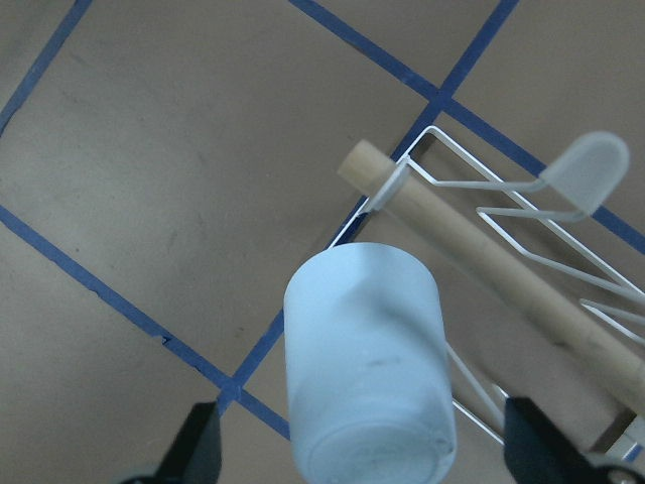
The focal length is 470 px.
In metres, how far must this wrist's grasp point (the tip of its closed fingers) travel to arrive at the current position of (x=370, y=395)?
0.009

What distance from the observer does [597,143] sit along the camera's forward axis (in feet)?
0.49

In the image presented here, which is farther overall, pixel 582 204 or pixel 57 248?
pixel 57 248

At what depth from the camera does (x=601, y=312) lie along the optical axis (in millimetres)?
303

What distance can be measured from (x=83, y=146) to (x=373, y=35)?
210mm

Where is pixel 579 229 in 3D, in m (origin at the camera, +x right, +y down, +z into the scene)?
(0.165, -0.008, 0.303)

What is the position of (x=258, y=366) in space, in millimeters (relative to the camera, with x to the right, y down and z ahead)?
(-45, 84, 317)

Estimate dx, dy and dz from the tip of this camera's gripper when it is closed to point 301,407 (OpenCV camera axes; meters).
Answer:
(-0.020, 0.002, 0.008)

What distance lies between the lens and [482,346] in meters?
0.31

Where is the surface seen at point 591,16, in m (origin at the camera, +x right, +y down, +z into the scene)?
(0.171, -0.145, 0.299)

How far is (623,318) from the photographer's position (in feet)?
0.99

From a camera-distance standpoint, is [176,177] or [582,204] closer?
[582,204]

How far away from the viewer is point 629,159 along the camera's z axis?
0.30 meters

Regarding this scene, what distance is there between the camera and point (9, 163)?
1.064 feet

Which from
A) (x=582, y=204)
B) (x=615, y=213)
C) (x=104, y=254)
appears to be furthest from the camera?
(x=104, y=254)

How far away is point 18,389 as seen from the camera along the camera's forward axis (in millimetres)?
327

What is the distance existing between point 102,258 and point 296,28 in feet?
0.67

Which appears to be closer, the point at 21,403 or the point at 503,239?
the point at 503,239

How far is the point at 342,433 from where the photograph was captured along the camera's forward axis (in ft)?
0.50

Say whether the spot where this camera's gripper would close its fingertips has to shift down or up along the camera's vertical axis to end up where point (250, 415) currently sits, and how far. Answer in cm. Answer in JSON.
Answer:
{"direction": "down", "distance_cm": 6.0}

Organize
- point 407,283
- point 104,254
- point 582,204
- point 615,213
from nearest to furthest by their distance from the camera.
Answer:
point 582,204
point 407,283
point 615,213
point 104,254

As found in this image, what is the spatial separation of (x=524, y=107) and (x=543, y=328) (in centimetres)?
20.8

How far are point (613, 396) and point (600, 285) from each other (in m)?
0.07

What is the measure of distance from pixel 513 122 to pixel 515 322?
0.13 meters

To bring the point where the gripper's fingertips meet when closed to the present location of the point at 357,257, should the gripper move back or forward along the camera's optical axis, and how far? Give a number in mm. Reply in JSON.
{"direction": "forward", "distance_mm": 42}

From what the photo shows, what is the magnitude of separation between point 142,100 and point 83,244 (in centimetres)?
10.7

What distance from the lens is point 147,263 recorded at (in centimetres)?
32.0
